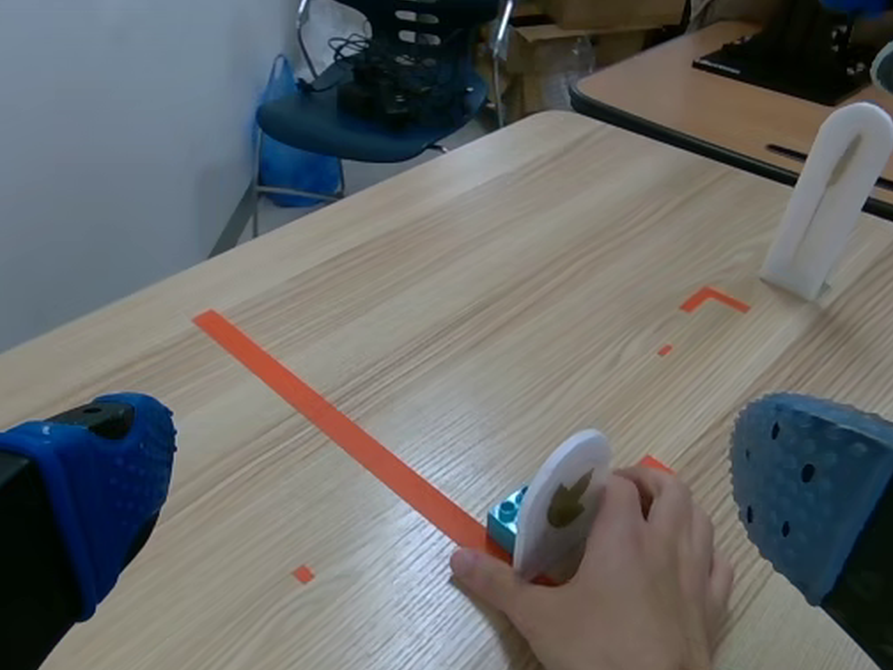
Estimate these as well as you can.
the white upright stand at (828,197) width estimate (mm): 47
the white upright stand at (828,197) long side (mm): 147
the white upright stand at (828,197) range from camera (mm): 502
